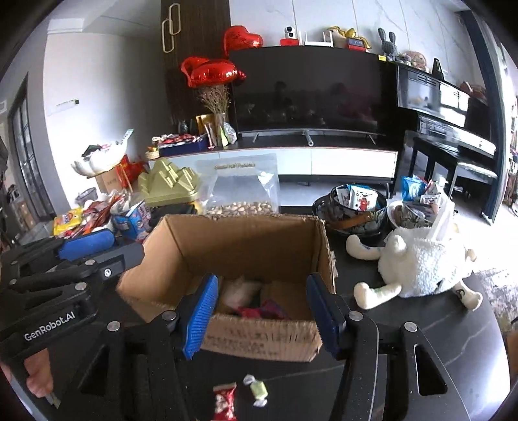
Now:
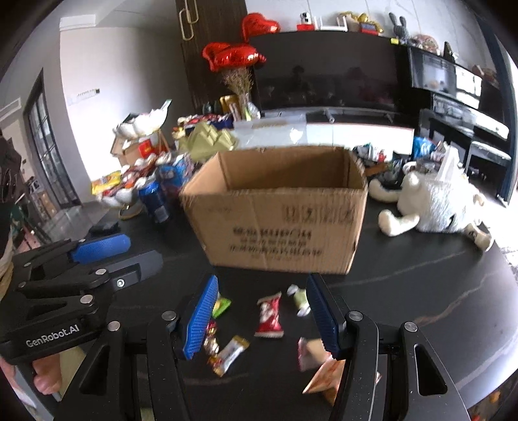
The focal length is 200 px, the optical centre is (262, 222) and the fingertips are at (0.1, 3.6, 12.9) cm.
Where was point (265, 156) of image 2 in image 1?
[220, 225]
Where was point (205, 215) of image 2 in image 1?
[146, 307]
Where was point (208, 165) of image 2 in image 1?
[156, 233]
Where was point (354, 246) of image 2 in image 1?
[317, 350]
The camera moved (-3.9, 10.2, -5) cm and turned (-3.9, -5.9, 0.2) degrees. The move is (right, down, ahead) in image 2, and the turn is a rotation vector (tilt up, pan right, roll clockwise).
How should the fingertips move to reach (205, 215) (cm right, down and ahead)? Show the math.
In image 1: (146, 307)
Lens distortion: too large to triangulate
Estimated depth ≈ 25.7 cm
Right of the camera ≈ -7.5 cm
Down from the camera ≈ -1.0 cm
From the fingertips = (right, down, depth) - fingertips = (-7.5, -1.0, 25.7) - (0.1, 3.6, 12.9) = (-7.6, -4.6, 12.8) cm
Would closing now pinch that exact spot? no
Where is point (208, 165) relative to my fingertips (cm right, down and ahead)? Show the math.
In image 1: (156, 233)
Lens distortion: too large to triangulate
Estimated depth ≈ 31.9 cm
Right of the camera ≈ -9.0 cm
Down from the camera ≈ -9.7 cm
From the fingertips = (right, down, depth) - fingertips = (-9.0, -9.7, 31.9) - (0.1, 3.6, 12.9) = (-9.1, -13.3, 19.0) cm
Would closing now pinch that exact spot? no
